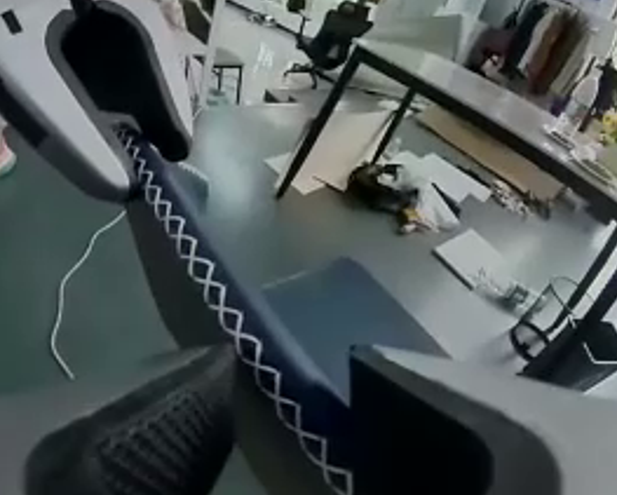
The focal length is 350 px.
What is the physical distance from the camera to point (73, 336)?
0.861 meters

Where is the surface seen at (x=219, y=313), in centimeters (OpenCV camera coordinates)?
(-3.2, 2.4, 12.6)

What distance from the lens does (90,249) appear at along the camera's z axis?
105.6 centimetres

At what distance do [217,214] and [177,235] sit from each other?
4.300ft

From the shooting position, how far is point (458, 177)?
7.652ft

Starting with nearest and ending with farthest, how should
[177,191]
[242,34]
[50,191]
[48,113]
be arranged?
[48,113] < [177,191] < [50,191] < [242,34]

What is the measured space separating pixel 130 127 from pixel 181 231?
85 millimetres

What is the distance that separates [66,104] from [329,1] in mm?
6185

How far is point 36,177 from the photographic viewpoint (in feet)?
3.805

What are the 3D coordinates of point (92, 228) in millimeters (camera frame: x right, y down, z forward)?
(-748, -43, 1113)

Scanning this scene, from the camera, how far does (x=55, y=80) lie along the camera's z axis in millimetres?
115

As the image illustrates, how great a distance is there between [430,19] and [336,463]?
4.353m

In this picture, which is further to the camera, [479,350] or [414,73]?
[479,350]

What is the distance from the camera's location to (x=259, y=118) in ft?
7.003

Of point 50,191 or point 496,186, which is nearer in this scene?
point 50,191

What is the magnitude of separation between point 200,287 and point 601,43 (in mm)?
4089

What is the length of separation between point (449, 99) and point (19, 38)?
1.023 m

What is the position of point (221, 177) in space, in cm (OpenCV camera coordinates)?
(-40.3, -32.1, 158.7)

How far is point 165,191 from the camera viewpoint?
153mm

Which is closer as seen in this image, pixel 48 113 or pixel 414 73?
pixel 48 113

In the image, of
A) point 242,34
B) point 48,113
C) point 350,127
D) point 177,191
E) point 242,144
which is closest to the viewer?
point 48,113

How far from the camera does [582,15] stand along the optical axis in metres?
2.480

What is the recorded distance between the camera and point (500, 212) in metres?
2.160
